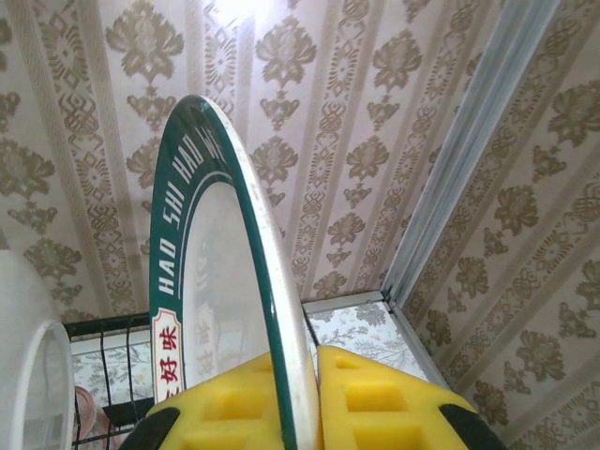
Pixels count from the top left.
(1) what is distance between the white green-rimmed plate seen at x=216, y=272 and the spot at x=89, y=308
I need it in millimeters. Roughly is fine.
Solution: Roughly 460 millimeters.
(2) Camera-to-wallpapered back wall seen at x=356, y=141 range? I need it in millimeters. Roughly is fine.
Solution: The camera is 500 millimeters from the wallpapered back wall seen at x=356, y=141.
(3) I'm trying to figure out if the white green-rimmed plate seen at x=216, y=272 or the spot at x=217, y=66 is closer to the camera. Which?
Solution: The white green-rimmed plate seen at x=216, y=272 is closer.
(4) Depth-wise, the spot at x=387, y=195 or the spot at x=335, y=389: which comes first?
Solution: The spot at x=335, y=389, by the look of it.
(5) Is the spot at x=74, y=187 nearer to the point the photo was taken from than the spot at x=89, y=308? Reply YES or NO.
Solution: YES
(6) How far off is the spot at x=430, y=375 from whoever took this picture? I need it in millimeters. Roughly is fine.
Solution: Its depth is about 605 millimeters.
